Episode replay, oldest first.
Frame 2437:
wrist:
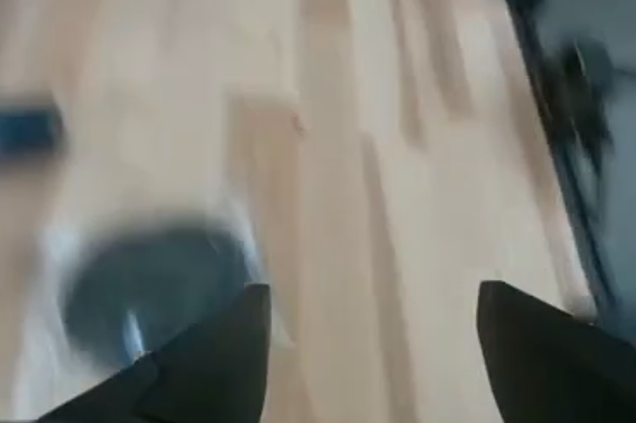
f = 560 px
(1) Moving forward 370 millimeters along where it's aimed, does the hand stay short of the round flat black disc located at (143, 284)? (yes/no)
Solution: no
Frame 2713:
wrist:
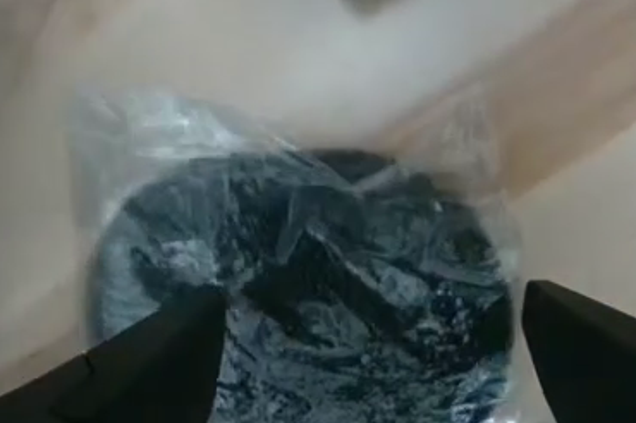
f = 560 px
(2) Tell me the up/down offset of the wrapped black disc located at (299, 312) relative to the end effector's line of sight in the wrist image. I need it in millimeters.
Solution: down by 14
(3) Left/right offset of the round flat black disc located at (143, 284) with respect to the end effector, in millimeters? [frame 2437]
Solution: left by 112
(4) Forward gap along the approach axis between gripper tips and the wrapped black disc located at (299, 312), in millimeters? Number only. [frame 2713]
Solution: 16
